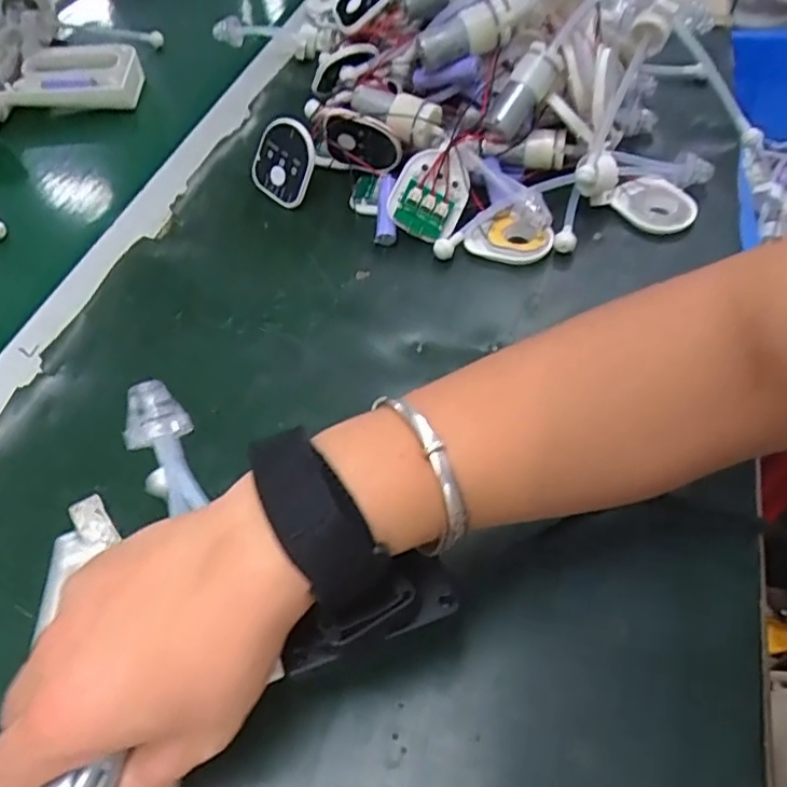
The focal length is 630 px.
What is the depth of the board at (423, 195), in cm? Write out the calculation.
Endpoints: (428, 148), (428, 243)
Real size ≈ 6.4 cm
Apparent size = 243 - 148 = 95 px
Depth = focal length · real size / apparent size = 630 · 6.4 / 95 = 42.4 cm
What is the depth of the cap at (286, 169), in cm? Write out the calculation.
Endpoints: (297, 120), (272, 200)
Real size ≈ 6.2 cm
Apparent size = √((297 - 272)² + (200 - 120)²) = 84 px
Depth = focal length · real size / apparent size = 630 · 6.2 / 84 = 46.5 cm
